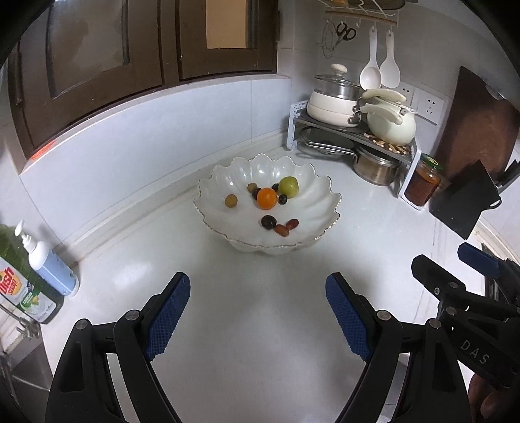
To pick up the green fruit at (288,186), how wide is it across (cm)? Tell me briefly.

I'd put it at 4.5 centimetres.

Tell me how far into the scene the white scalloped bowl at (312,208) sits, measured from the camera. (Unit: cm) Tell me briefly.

42.0 centimetres from the camera.

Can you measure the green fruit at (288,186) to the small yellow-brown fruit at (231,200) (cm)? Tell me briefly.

About 12.8 centimetres, straight-line.

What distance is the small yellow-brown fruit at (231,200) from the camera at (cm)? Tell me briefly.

It's 41.7 centimetres away.

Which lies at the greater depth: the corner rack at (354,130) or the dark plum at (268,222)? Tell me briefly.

the corner rack

